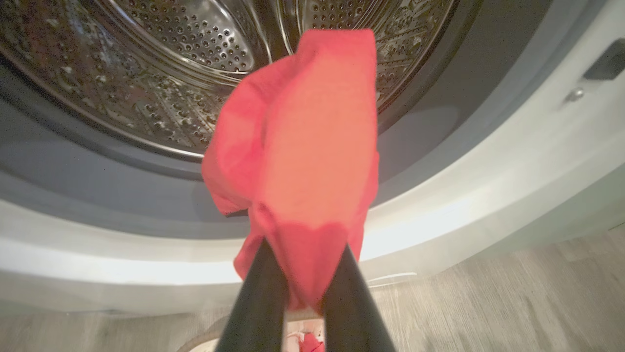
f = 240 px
Do you see a white washing machine anywhere?
=> Yes.
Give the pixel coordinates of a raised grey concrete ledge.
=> I can't find the raised grey concrete ledge in this picture.
